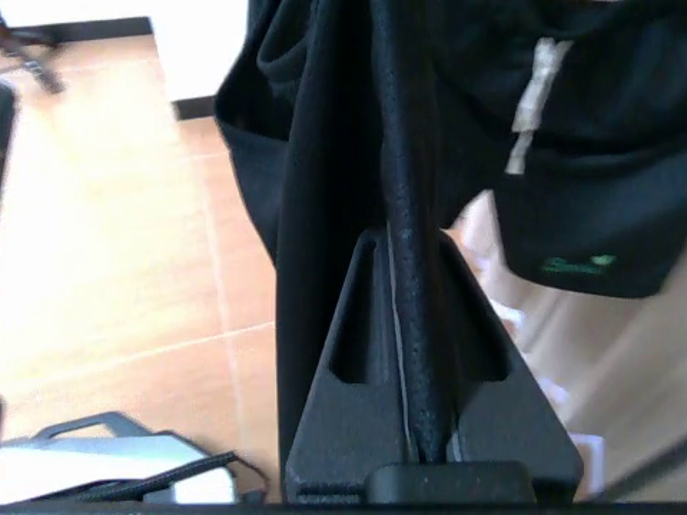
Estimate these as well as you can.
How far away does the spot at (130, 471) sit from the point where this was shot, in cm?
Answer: 81.2
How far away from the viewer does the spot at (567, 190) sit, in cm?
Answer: 56.6
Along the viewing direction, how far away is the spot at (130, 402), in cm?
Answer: 110.6
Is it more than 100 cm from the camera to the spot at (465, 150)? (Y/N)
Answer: N
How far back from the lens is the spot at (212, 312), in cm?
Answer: 127.2
